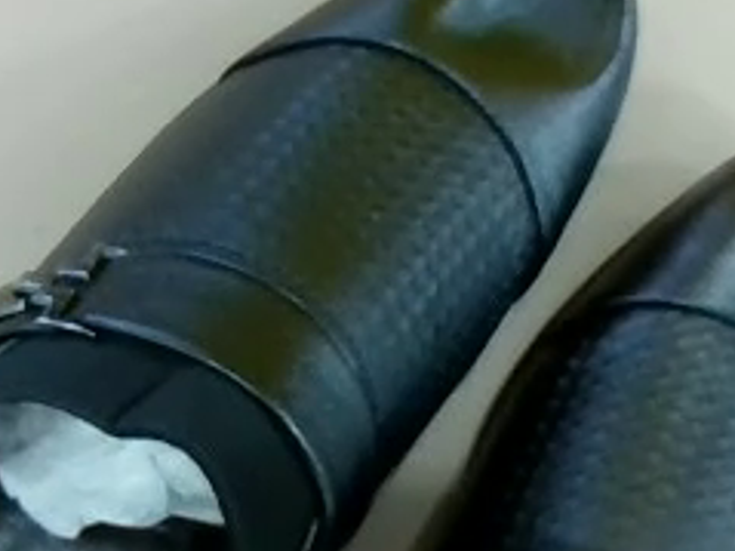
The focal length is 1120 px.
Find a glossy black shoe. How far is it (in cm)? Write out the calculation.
Location: (302, 263)
Edges: (40, 270), (368, 503)
Span in the image = sqrt((368 - 40)^2 + (503 - 270)^2) = 402 px
Actual span: about 7.1 cm
Distance from the camera = focal length * actual span / span in the image = 1120 * 7.1 / 402 = 19.8 cm
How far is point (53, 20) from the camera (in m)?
0.270
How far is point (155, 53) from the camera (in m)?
0.273
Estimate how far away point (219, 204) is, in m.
0.202
